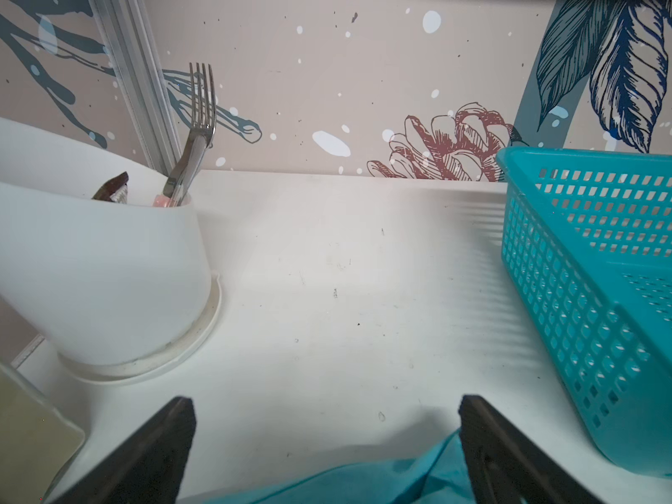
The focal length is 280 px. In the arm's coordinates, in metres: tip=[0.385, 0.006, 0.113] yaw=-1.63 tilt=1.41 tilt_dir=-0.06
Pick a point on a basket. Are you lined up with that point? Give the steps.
Basket: at (619, 226)
Where the gripper would land if it went straight down: (325, 496)
Offset right in the picture ≈ 0.299 m
Offset up in the picture ≈ 0.197 m
Picture right, in the arm's axes = (cos(yaw), sin(yaw)) = (cos(-1.63), sin(-1.63)) = (-0.059, -0.998)
Picture up, in the arm's axes = (-sin(yaw), cos(yaw)) = (0.998, -0.059)
Move = offset right · picture right + offset up · picture up = 0.299 · (-0.059, -0.998) + 0.197 · (0.998, -0.059) = (0.179, -0.310) m
New position = tip + move = (0.385, 0.006) + (0.179, -0.310) = (0.564, -0.304) m
Distance to move = √(0.179² + (-0.310)²) = 0.358 m
Lined up (within 0.02 m)? 0.358 ≥ 0.02, so no
